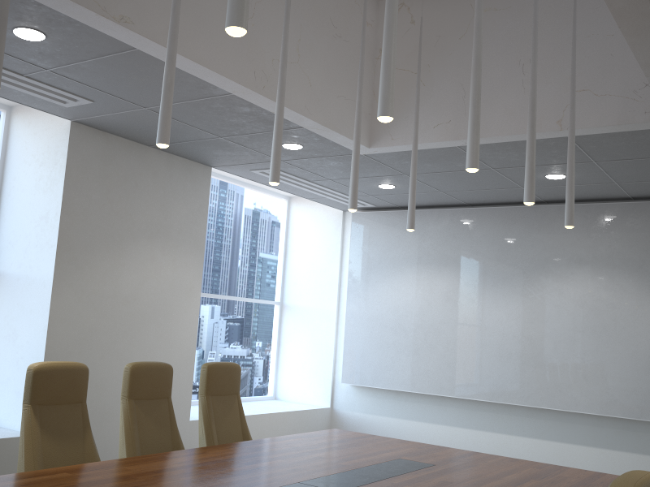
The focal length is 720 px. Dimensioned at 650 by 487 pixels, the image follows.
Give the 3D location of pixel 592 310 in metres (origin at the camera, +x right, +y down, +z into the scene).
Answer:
(3.13, 0.78, 8.57)

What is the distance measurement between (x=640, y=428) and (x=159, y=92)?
6.46m

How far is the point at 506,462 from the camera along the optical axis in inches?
201

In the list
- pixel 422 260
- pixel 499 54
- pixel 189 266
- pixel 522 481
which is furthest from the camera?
pixel 422 260

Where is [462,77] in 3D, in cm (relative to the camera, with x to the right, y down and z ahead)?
(124, -150, 656)

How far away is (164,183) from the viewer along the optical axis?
7700 mm

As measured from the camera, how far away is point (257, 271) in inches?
423

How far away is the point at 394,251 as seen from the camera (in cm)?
1007

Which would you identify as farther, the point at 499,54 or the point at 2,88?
the point at 499,54

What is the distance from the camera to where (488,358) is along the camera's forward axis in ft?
30.0

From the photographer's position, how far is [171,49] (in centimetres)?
383

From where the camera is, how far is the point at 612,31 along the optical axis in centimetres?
590

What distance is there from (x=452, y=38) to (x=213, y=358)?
17.9 feet

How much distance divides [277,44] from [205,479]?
345 cm

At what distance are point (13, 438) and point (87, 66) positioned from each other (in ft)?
10.8

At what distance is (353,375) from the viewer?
10.2 metres

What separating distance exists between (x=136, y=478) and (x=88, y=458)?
96 centimetres

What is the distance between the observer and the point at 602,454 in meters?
8.50

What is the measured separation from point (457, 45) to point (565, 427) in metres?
4.83

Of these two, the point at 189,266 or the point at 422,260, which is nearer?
the point at 189,266

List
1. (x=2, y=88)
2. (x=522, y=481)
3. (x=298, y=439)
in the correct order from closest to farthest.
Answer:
(x=522, y=481) → (x=298, y=439) → (x=2, y=88)

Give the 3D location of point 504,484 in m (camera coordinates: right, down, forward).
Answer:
(1.06, 1.42, 4.30)

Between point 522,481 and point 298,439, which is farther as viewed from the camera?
point 298,439
